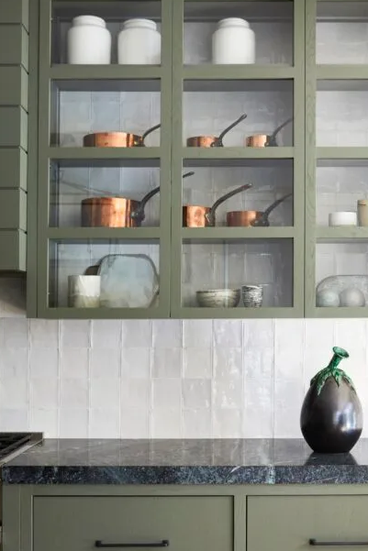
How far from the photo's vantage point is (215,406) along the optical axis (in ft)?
10.1

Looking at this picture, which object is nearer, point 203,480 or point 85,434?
point 203,480

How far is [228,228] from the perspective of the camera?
2.79 m

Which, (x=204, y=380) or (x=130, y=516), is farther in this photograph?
(x=204, y=380)

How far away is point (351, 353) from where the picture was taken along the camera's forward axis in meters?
3.07

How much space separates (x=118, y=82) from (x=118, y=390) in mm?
1173

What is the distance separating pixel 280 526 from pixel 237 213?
1096 millimetres

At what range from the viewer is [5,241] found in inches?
107

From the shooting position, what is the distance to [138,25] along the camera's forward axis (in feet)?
9.47

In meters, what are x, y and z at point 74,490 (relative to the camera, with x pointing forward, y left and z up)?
(2.45, 0.35, -0.68)

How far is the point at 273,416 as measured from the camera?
3.06m

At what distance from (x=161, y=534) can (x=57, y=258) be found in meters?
1.04

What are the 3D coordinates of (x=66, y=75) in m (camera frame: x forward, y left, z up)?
(2.85, 0.42, 0.71)

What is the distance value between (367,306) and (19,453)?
132cm

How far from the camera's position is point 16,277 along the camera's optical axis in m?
3.10

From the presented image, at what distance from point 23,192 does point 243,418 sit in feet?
3.94

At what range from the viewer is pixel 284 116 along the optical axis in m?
2.84

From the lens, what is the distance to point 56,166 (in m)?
2.86

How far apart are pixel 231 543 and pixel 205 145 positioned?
1377 millimetres

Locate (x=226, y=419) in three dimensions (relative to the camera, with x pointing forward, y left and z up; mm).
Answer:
(3066, -167, -570)

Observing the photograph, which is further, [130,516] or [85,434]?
[85,434]
